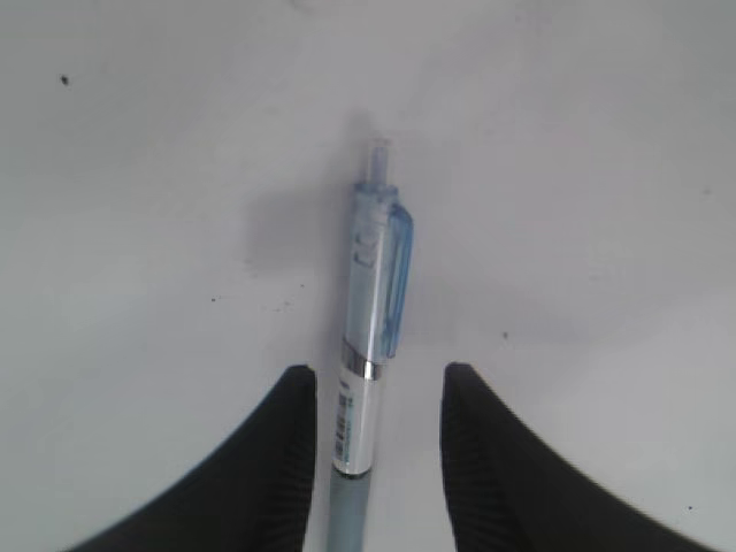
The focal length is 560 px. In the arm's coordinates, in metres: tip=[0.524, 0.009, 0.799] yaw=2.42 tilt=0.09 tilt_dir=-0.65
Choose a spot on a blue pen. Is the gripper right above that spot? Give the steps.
Blue pen: at (370, 334)
Spot straight below the gripper: (387, 336)
Error right in the image ≈ -0.004 m
Error up in the image ≈ 0.000 m
Image right, in the arm's axes = (cos(yaw), sin(yaw)) = (cos(2.42), sin(2.42)) = (-0.751, 0.661)
Image up, in the arm's axes = (-sin(yaw), cos(yaw)) = (-0.661, -0.751)
Move = error right × image right + error up × image up = -0.004 × (-0.751, 0.661) + 0.000 × (-0.661, -0.751) = (0.003, -0.003) m
New position = tip + move = (0.524, 0.009) + (0.003, -0.003) = (0.527, 0.006) m
Distance to move = √(0.003² + (-0.003)²) = 0.004 m
Lined up (within 0.02 m)? 0.004 < 0.02, so yes
